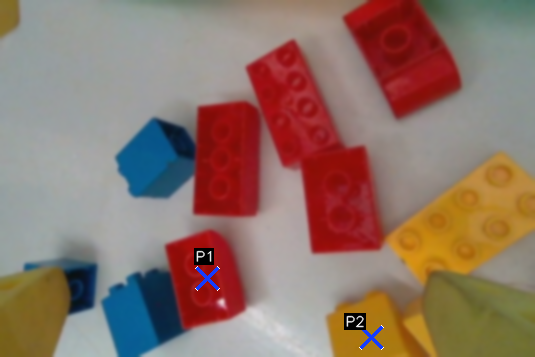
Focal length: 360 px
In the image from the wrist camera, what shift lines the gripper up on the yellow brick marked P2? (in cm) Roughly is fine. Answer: Right 5 cm / down 7 cm
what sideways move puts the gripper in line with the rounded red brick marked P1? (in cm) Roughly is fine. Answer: Left 2 cm
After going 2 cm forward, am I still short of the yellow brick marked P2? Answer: Yes
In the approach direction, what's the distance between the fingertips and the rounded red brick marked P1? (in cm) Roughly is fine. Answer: 8 cm
